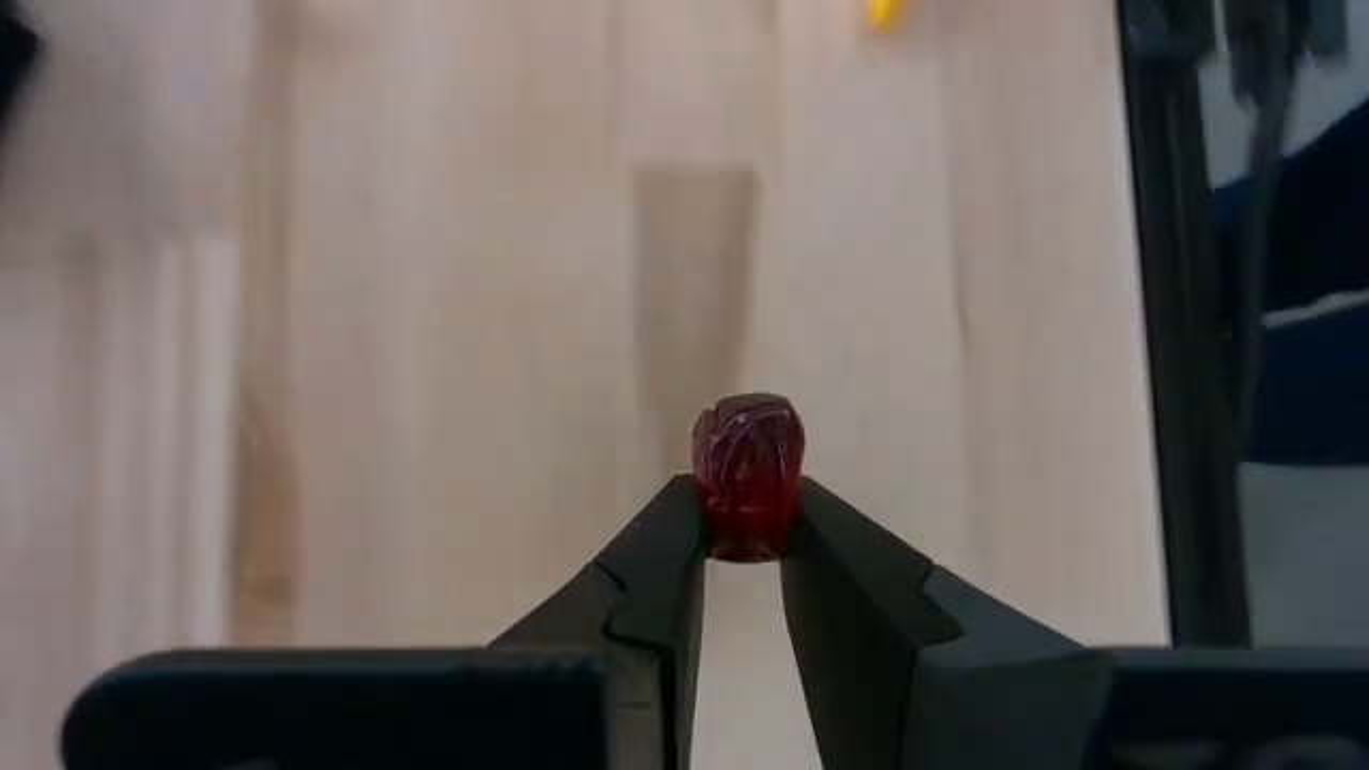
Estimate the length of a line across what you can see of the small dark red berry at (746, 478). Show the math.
Actual span ≈ 1.5 cm
Opposite edges: (696, 478), (801, 478)
Apparent span = 801 - 696 = 105 px
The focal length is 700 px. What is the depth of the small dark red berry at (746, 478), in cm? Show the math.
Distance = focal length * actual span / apparent span = 700 * 1.5 / 105 = 10.0 cm
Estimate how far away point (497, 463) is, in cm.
16.5
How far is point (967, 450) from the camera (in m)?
0.175
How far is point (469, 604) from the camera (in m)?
0.162
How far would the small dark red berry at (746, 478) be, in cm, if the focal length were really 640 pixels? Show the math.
Distance = focal length * actual span / apparent span = 640 * 1.5 / 105 = 9.1 cm
